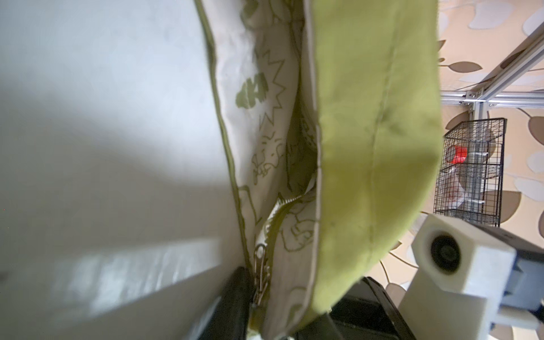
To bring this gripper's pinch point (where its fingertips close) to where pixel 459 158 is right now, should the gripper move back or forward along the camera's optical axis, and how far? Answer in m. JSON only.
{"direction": "forward", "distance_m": 0.437}

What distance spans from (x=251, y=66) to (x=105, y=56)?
4.2 centimetres

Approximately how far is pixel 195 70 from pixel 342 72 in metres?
0.041

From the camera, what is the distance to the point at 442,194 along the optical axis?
562 millimetres

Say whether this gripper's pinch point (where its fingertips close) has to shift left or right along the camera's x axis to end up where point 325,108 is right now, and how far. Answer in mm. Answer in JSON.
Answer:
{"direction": "right", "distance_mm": 17}

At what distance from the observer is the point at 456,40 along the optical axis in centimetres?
48.7

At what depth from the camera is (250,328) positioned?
64 mm

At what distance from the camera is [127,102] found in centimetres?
3.8

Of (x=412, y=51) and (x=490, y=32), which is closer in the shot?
(x=412, y=51)

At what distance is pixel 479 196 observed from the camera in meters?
0.575

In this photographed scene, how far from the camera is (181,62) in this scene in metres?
0.046

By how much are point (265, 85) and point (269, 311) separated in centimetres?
8.2

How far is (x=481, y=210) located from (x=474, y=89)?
367mm

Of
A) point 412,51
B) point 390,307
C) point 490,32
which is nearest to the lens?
point 412,51

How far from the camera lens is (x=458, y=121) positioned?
656 millimetres

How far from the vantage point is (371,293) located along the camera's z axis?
0.152 metres

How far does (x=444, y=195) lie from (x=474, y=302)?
1.972ft

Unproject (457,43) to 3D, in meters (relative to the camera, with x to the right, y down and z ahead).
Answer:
(0.486, -0.309, 0.495)

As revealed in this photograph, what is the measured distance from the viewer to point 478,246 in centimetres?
9.6

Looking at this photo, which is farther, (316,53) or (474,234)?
(474,234)

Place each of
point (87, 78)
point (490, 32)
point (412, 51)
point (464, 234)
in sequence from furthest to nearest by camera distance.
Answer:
1. point (490, 32)
2. point (464, 234)
3. point (412, 51)
4. point (87, 78)

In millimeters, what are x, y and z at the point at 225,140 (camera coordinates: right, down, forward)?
(-16, -9, 64)

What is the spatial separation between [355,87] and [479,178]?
80.9 cm

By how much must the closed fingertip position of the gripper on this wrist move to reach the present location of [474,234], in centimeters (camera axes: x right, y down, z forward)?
(11.3, -1.8, 1.0)

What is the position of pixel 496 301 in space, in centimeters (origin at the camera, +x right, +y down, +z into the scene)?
(11.9, 6.5, 10.0)

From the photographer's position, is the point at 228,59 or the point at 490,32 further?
the point at 490,32

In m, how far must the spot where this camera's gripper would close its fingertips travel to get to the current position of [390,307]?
0.116
